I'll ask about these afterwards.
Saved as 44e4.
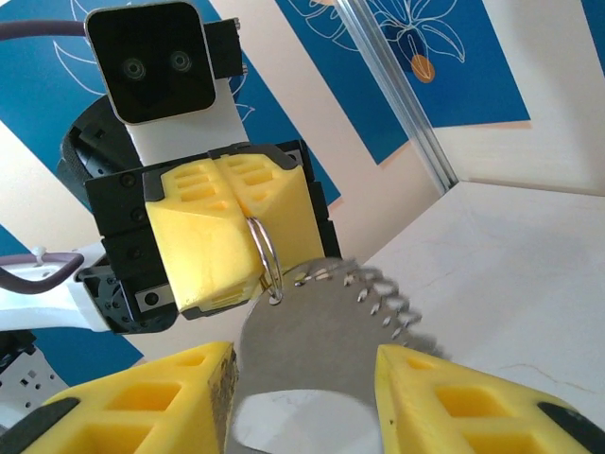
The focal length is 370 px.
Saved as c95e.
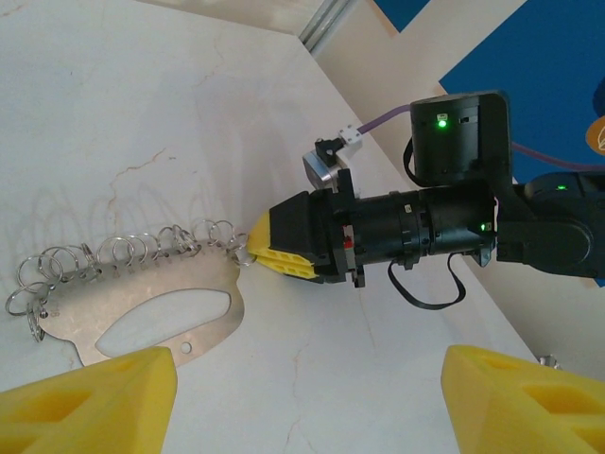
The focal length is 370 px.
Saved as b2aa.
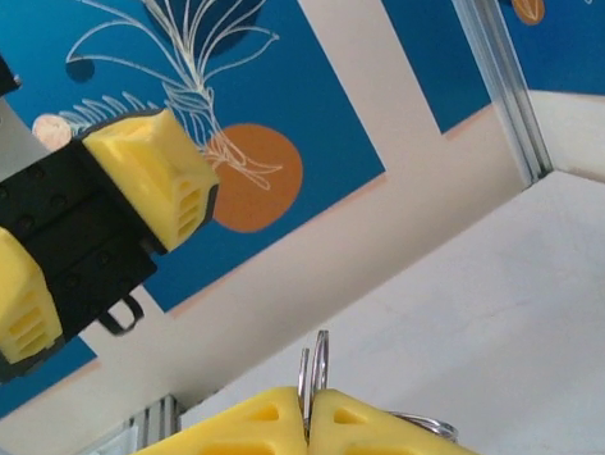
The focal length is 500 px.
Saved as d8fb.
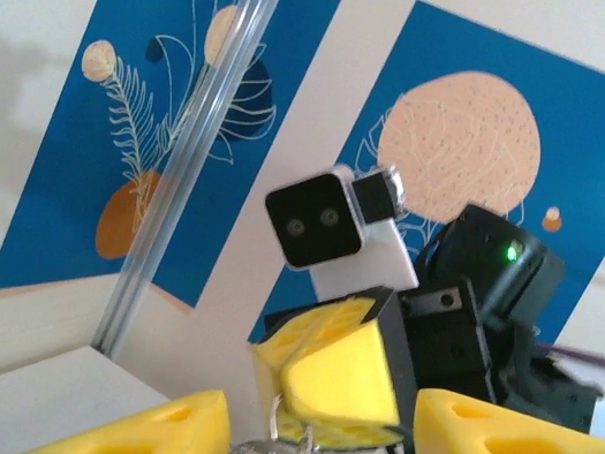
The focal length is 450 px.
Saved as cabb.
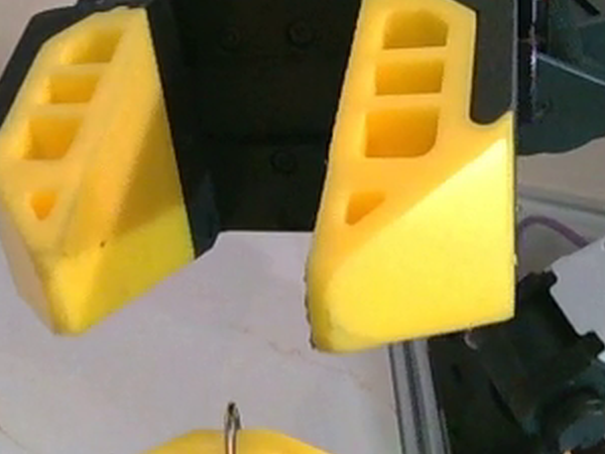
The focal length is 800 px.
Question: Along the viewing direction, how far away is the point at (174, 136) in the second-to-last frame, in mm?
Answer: 759

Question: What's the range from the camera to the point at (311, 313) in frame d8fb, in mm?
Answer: 191

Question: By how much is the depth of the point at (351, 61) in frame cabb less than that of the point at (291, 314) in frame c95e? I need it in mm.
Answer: 206

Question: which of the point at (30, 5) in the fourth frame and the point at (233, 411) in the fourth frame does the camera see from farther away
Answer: point at (233, 411) in the fourth frame

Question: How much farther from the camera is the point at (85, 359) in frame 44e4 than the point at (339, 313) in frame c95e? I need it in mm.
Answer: 356

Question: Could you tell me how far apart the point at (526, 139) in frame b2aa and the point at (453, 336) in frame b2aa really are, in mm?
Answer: 391

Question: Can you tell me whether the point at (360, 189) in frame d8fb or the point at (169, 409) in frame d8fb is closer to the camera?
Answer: point at (169, 409) in frame d8fb

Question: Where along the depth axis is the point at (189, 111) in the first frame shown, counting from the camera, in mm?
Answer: 159

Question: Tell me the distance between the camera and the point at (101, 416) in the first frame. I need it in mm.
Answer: 59

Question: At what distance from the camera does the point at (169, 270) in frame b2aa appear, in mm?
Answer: 758

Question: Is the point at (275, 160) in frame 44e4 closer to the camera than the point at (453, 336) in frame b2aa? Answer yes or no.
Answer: yes

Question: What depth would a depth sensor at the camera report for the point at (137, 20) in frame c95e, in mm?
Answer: 418

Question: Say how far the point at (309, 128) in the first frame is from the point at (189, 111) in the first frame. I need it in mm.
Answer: 639

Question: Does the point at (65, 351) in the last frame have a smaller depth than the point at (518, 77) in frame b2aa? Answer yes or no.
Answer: yes

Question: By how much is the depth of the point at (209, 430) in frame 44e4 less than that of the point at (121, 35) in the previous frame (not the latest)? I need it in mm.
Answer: 491

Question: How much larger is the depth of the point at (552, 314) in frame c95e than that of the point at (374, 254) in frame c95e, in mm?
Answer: 328

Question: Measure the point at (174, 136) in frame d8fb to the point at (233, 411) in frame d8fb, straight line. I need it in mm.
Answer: 475

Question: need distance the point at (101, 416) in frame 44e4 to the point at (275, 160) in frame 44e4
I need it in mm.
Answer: 93

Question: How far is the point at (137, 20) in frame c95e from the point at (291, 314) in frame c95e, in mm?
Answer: 371

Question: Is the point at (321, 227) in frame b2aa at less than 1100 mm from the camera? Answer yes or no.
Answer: yes

